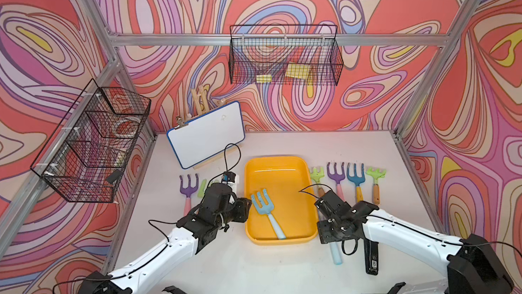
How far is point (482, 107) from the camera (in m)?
0.79
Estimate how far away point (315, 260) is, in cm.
85.1
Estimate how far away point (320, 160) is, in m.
1.12
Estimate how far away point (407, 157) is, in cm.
119.0
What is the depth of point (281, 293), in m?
0.80
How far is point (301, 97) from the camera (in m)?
1.13
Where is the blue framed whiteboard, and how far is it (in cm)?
(197, 140), 93.3 cm
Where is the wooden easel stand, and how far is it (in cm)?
(199, 103), 92.8 cm
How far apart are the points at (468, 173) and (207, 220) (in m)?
0.83
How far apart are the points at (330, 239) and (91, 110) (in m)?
0.82
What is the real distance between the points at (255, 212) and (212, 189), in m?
0.35
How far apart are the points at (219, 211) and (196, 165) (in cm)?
45.4
